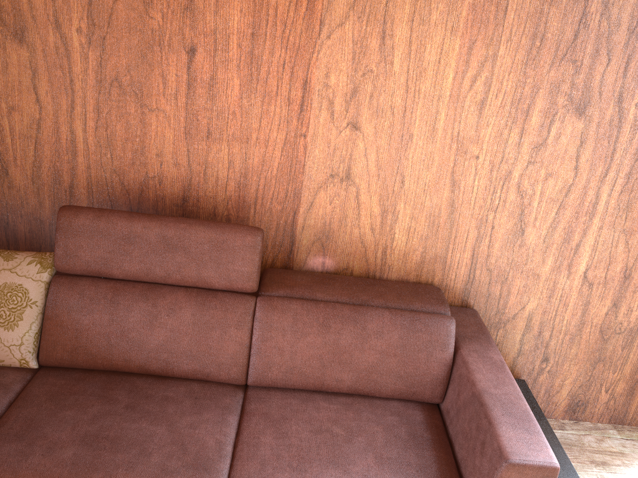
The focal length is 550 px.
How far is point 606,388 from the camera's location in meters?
2.20

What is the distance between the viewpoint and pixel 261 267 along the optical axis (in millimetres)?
1981

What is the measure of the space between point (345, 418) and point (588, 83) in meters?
1.29

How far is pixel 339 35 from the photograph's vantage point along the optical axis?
66.5 inches

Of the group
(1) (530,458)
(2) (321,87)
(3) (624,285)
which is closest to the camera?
(1) (530,458)

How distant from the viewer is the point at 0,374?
161cm

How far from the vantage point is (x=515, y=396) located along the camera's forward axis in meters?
1.56

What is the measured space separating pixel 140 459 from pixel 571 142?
1.61 meters

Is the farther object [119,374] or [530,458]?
[119,374]

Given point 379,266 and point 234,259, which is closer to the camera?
point 234,259

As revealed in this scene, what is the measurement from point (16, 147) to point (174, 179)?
513 mm

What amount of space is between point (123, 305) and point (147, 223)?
0.26 metres

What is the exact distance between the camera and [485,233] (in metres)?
1.94

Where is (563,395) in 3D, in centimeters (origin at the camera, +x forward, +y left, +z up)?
(221, -94, -62)

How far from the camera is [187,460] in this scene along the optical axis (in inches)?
55.2

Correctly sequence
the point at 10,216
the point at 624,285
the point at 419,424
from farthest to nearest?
the point at 624,285 > the point at 10,216 > the point at 419,424

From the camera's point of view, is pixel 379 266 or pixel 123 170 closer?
pixel 123 170

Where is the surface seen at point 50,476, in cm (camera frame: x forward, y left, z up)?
(132, 66, -56)

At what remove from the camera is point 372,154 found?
6.01ft

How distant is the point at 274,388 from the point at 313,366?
14cm

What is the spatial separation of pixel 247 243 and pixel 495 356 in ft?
2.81

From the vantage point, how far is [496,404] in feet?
4.97

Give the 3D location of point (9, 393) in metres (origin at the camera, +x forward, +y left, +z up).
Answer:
(1.56, 0.90, -0.43)
